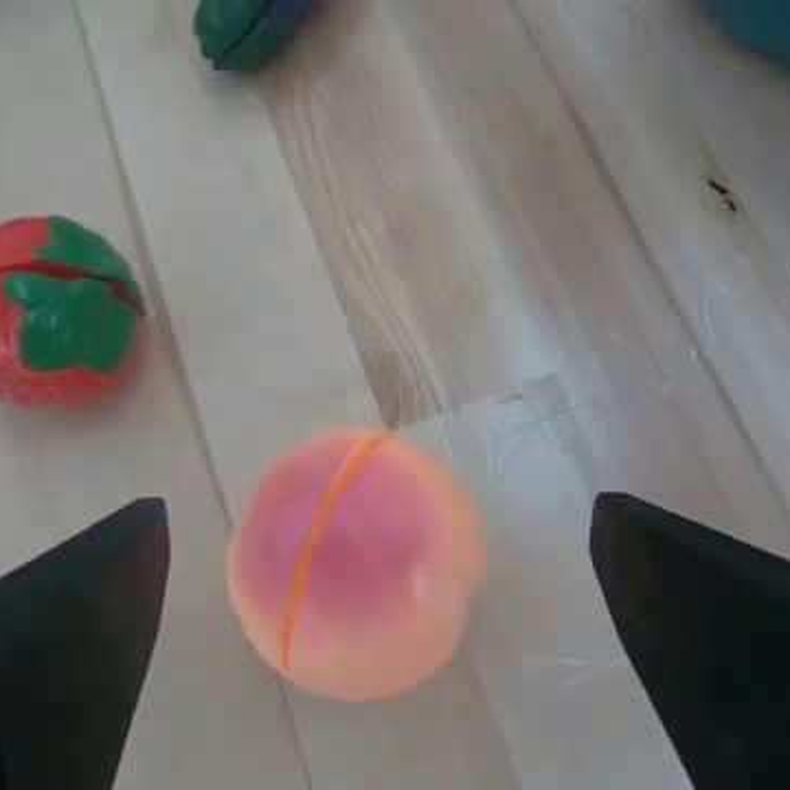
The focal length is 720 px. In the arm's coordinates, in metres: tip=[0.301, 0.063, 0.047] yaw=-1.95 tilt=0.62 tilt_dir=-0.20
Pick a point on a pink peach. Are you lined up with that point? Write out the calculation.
Pink peach: at (356, 562)
Where the gripper would land if it went straight down: (386, 530)
Gap right in the picture ≈ -0.006 m
Gap up in the picture ≈ -0.006 m
Picture right, in the arm's axes = (cos(yaw), sin(yaw)) = (cos(-1.95), sin(-1.95)) = (-0.370, -0.929)
Picture up, in the arm's axes = (-sin(yaw), cos(yaw)) = (0.929, -0.370)
Move = gap right × picture right + gap up × picture up = -0.006 × (-0.370, -0.929) + (-0.006) × (0.929, -0.370) = (-0.003, 0.008) m
New position = tip + move = (0.301, 0.063) + (-0.003, 0.008) = (0.298, 0.071) m
Length of the move = √((-0.003)² + 0.008²) = 0.009 m
Lined up (within 0.02 m)? 0.009 < 0.02, so yes
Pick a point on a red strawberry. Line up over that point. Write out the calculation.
Red strawberry: at (44, 312)
Where the gripper would land if it went straight down: (386, 530)
Gap right in the picture ≈ -0.073 m
Gap up in the picture ≈ 0.047 m
Picture right, in the arm's axes = (cos(yaw), sin(yaw)) = (cos(-1.95), sin(-1.95)) = (-0.370, -0.929)
Picture up, in the arm's axes = (-sin(yaw), cos(yaw)) = (0.929, -0.370)
Move = gap right × picture right + gap up × picture up = -0.073 × (-0.370, -0.929) + 0.047 × (0.929, -0.370) = (0.071, 0.050) m
New position = tip + move = (0.301, 0.063) + (0.071, 0.050) = (0.372, 0.113) m
Length of the move = √(0.071² + 0.050²) = 0.087 m
Already lined up (within 0.02 m)? 0.087 ≥ 0.02, so no
